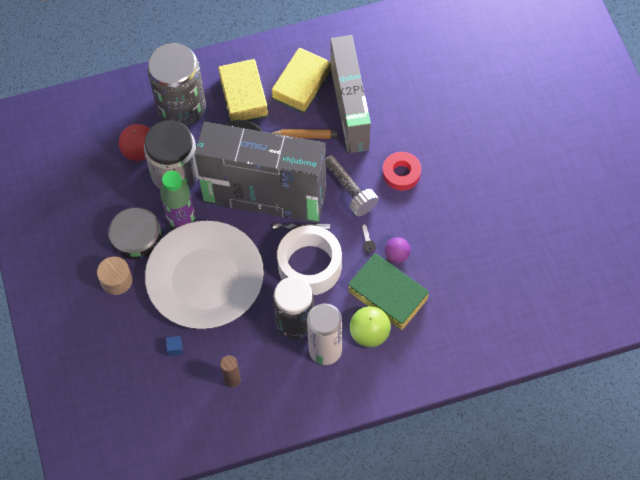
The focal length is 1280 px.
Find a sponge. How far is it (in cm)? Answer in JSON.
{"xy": [388, 290], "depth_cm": 207.0}
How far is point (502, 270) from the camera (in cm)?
211.6
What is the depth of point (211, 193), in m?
2.140
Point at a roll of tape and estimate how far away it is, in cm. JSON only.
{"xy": [316, 240], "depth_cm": 211.8}
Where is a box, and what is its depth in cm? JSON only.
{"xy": [261, 172], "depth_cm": 203.6}
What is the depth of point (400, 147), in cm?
222.1
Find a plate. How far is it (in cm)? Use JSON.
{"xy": [204, 274], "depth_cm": 211.6}
